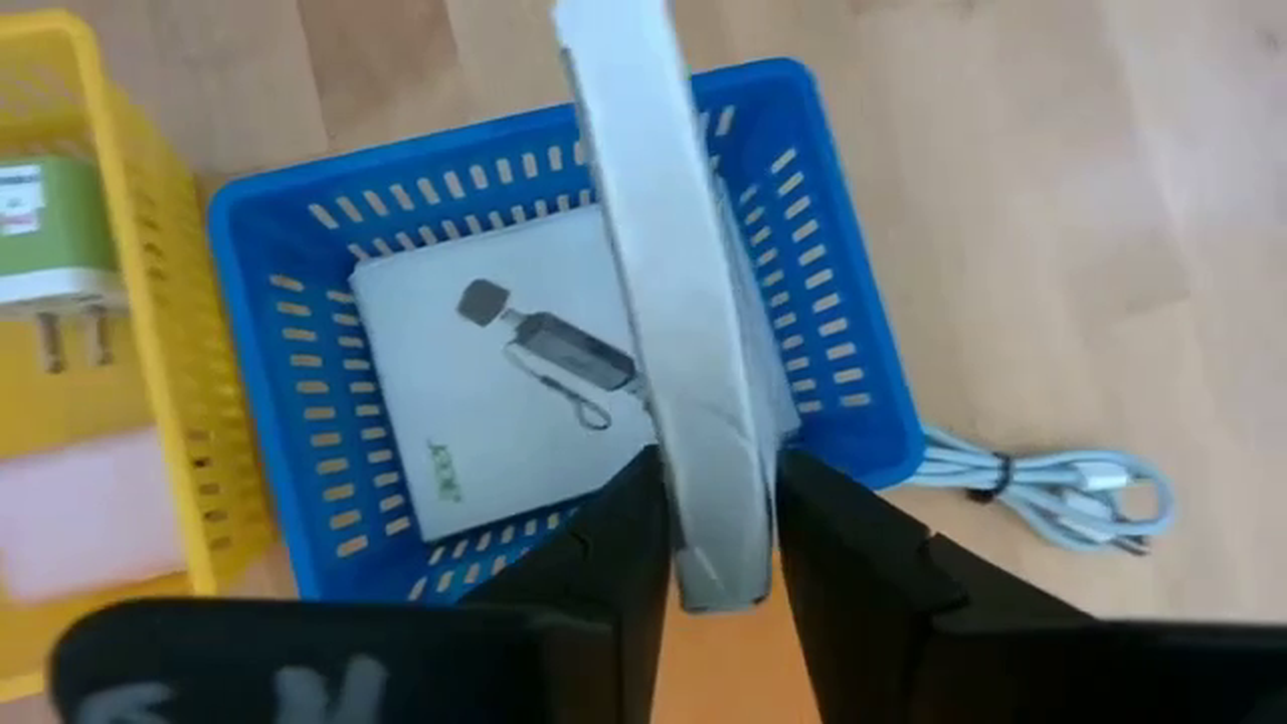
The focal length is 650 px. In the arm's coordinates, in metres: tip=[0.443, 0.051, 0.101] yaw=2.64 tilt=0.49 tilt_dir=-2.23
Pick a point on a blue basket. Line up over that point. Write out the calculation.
Blue basket: pixel (264, 224)
Spot straight below the gripper: (709, 482)
Offset right in the picture ≈ -0.101 m
Offset up in the picture ≈ 0.062 m
Picture right, in the arm's axes = (cos(yaw), sin(yaw)) = (cos(2.64), sin(2.64)) = (-0.877, 0.481)
Picture up, in the arm's axes = (-sin(yaw), cos(yaw)) = (-0.481, -0.877)
Move = offset right × picture right + offset up × picture up = -0.101 × (-0.877, 0.481) + 0.062 × (-0.481, -0.877) = (0.059, -0.103) m
Goal = tip + move = (0.443, 0.051) + (0.059, -0.103) = (0.502, -0.052) m
Distance to move = √(0.059² + (-0.103)²) = 0.119 m
Lined up before the move (within 0.02 m)? 0.119 ≥ 0.02, so no
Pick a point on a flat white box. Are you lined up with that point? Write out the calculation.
Flat white box: pixel (674, 302)
Spot straight below the gripper: (709, 482)
Offset right in the picture ≈ -0.009 m
Offset up in the picture ≈ 0.024 m
Picture right, in the arm's axes = (cos(yaw), sin(yaw)) = (cos(2.64), sin(2.64)) = (-0.877, 0.481)
Picture up, in the arm's axes = (-sin(yaw), cos(yaw)) = (-0.481, -0.877)
Move = offset right × picture right + offset up × picture up = -0.009 × (-0.877, 0.481) + 0.024 × (-0.481, -0.877) = (-0.004, -0.025) m
Goal = tip + move = (0.443, 0.051) + (-0.004, -0.025) = (0.439, 0.026) m
Distance to move = √((-0.004)² + (-0.025)²) = 0.025 m
Lined up (within 0.02 m)? 0.025 ≥ 0.02, so no
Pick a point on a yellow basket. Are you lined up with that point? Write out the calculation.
Yellow basket: pixel (121, 405)
Spot straight below the gripper: (709, 482)
Offset right in the picture ≈ -0.161 m
Offset up in the picture ≈ 0.021 m
Picture right, in the arm's axes = (cos(yaw), sin(yaw)) = (cos(2.64), sin(2.64)) = (-0.877, 0.481)
Picture up, in the arm's axes = (-sin(yaw), cos(yaw)) = (-0.481, -0.877)
Move = offset right × picture right + offset up × picture up = -0.161 × (-0.877, 0.481) + 0.021 × (-0.481, -0.877) = (0.131, -0.096) m
Goal = tip + move = (0.443, 0.051) + (0.131, -0.096) = (0.574, -0.045) m
Distance to move = √(0.131² + (-0.096)²) = 0.162 m
Lined up (within 0.02 m)? 0.162 ≥ 0.02, so no
